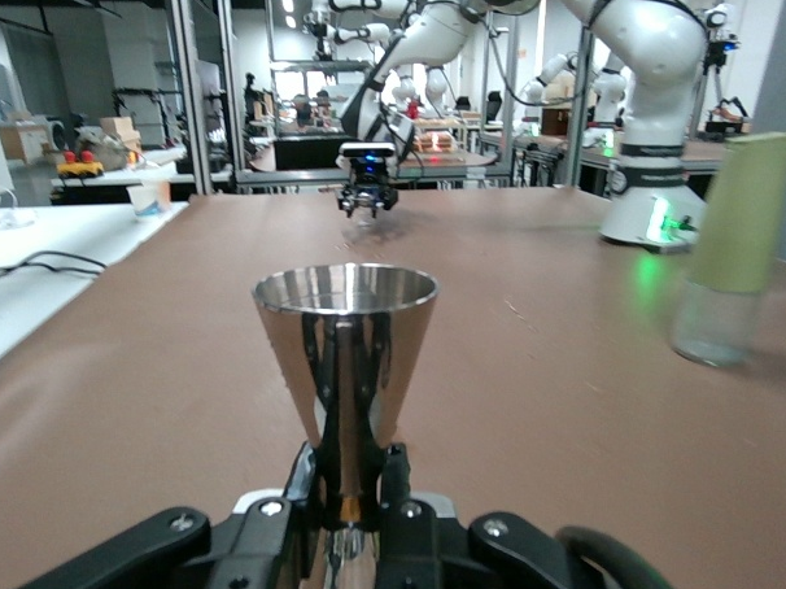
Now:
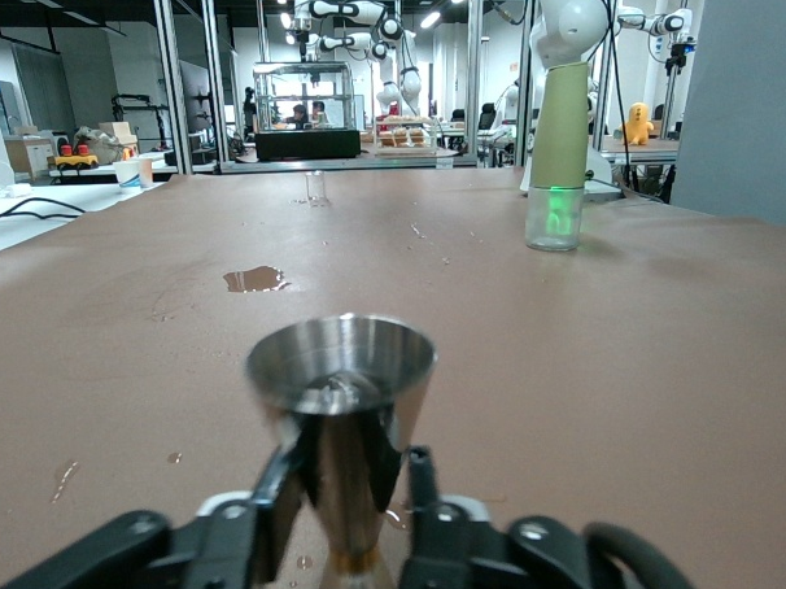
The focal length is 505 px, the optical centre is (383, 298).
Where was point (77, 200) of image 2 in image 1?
[90, 238]
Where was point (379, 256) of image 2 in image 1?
[498, 374]
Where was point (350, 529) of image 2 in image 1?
moved
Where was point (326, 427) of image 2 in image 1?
moved
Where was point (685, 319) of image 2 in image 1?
out of view
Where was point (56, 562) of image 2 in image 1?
on the gripper
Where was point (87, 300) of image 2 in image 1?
[146, 485]
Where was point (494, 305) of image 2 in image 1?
[719, 513]
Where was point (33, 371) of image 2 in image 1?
out of view
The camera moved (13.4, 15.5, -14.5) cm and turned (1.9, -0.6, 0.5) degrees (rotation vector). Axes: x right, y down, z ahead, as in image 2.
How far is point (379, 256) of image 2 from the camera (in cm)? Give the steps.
Same point in image 1: (498, 374)
Lens distortion: small
With the camera's turn undone = (498, 374) rotated by (-1.9, 0.6, -0.5) degrees = (505, 390)
Shift in y = 390 - 256 = 134 px
Pixels from centre = 390 - 298 = 92 px
Depth = (focal length · move down - pixels from centre · move ahead) / shift = (505 · 15.5 - 92 · (-14.5)) / 134 = (7827.5 - (-1334)) / 134 = 9161.5 / 134 = 68.4 cm
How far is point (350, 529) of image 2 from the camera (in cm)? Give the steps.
Same point in image 1: it moved, so can't triangulate
Depth ≈ 13.8 cm
